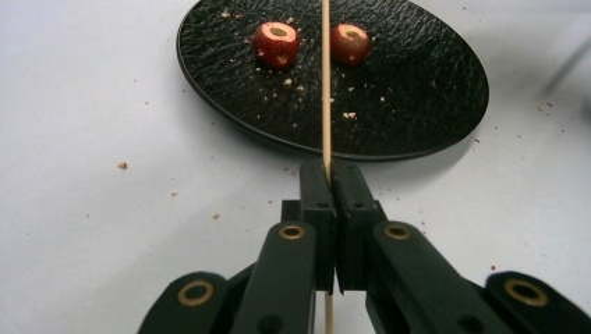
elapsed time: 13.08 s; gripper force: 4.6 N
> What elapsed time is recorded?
The recorded elapsed time is 13.08 s.
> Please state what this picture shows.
A black gripper holds a thin wooden stick in front of a dark, textured plate bearing two small reddish objects with pale tops.
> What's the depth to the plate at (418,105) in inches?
~8 inches
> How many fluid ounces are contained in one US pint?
One US pint contains 16 US fluid ounces.
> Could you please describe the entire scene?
A black mechanical gripper with brass-coloured rings at its joints grasps a thin, pale wooden stick. Beyond it lies a round black plate with a textured surface, on which two rounded, reddish objects with pale cut tops rest among scattered crumbs. Further crumbs are strewn across the white surface around the plate.
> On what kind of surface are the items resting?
A plain white surface.
